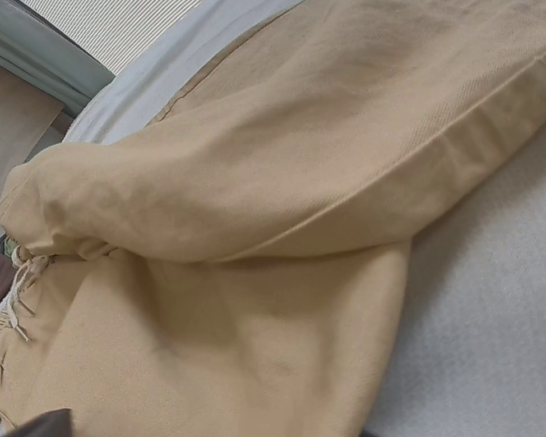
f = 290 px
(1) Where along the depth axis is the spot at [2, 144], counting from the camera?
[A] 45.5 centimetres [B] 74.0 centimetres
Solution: B
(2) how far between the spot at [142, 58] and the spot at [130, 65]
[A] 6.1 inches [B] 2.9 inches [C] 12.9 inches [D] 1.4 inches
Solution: A
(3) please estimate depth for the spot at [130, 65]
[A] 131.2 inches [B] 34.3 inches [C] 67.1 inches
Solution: B
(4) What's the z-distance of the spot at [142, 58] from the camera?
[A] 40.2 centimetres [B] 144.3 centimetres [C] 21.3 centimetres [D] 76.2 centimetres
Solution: D
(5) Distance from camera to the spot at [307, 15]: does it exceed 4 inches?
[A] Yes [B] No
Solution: A
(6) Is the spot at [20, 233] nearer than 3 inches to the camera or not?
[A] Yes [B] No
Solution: B
